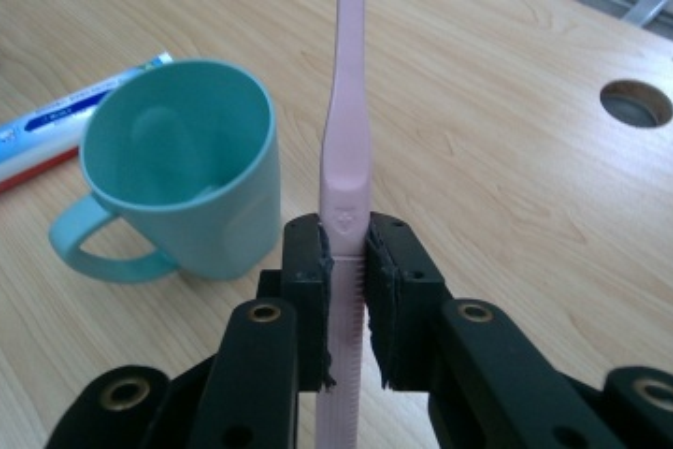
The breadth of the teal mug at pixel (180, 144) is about three inches.
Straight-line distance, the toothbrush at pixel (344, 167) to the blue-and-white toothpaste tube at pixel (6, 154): eleven inches.
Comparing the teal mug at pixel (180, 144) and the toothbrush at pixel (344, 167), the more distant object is the teal mug.
